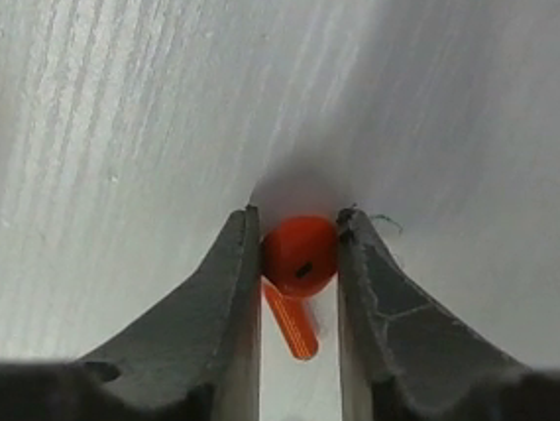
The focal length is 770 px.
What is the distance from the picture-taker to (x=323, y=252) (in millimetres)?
148

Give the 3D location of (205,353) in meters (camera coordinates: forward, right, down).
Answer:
(0.083, -0.008, 0.015)

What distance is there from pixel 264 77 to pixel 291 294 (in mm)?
42

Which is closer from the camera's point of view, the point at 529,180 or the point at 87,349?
the point at 529,180

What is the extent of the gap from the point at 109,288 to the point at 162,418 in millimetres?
125

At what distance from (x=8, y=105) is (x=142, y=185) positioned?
30 millimetres

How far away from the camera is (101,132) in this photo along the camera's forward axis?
15.0cm

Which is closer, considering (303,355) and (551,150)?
(551,150)

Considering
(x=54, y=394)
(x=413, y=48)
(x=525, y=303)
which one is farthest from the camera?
(x=525, y=303)

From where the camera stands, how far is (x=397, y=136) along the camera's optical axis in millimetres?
142

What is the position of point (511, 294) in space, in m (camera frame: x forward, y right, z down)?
(0.154, 0.046, 0.017)

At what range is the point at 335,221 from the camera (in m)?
0.152

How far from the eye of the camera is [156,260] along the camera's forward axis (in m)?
0.161

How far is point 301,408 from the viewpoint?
173 mm

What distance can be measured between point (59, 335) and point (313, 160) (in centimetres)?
7.0

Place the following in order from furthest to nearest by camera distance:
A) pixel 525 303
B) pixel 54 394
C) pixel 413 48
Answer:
1. pixel 525 303
2. pixel 413 48
3. pixel 54 394

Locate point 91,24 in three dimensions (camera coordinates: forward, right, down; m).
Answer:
(0.140, -0.035, -0.034)

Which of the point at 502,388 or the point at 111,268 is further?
the point at 111,268

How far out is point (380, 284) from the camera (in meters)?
0.105

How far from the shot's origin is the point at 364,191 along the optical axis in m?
0.148

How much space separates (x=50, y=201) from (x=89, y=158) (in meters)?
0.013

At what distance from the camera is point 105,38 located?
14.1cm

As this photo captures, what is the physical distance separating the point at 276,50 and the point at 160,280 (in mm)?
56
